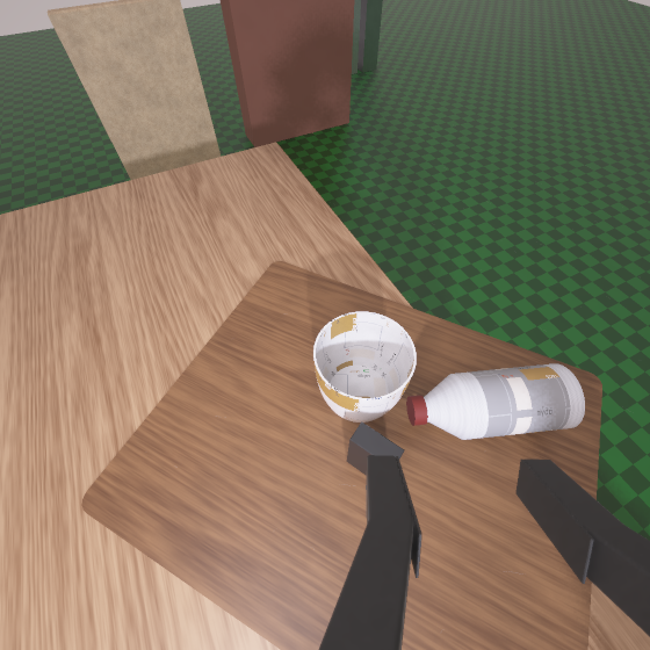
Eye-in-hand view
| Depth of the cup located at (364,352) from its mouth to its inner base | 3.5 in |
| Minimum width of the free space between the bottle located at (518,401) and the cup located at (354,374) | 0.3 in |
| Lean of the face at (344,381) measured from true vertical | 90 deg |
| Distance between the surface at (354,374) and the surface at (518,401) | 6.8 in |
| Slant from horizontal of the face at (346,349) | 79 deg |
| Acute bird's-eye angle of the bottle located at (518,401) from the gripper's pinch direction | 7 deg |
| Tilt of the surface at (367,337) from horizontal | 84 deg |
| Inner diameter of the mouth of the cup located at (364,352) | 3.7 in |
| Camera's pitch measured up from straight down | 35 deg |
